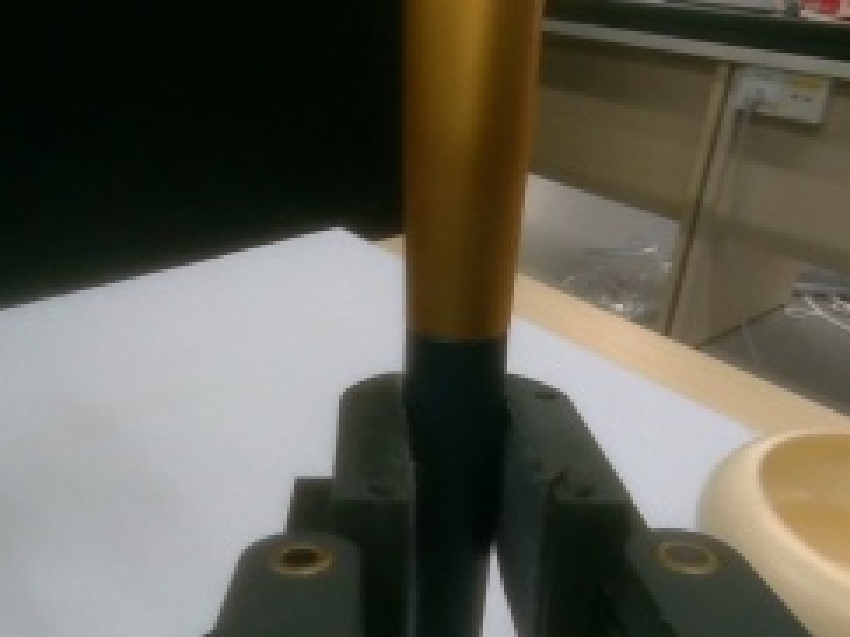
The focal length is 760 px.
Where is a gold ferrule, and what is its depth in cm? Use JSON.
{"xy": [473, 5], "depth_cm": 6.9}
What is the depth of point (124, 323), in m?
0.508
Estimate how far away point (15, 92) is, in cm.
75.0
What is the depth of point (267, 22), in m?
0.921
